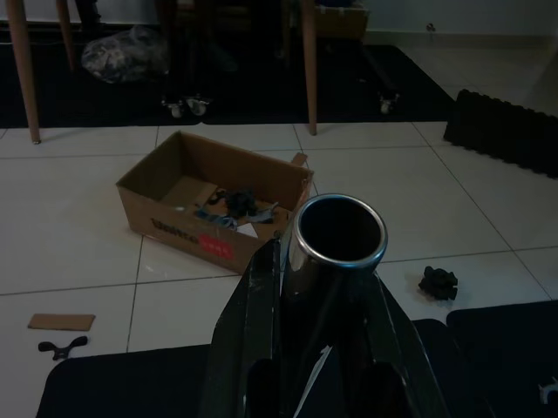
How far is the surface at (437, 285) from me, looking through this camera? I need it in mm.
Around 892 mm.

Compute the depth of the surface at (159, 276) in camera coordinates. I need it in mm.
Estimated at 907 mm.

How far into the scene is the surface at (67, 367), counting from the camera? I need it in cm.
Maybe 73.8 cm.

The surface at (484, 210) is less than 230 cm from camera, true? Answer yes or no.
yes

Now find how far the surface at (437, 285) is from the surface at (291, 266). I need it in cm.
About 93.0 cm, straight-line.

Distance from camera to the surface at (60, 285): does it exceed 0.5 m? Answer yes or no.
yes

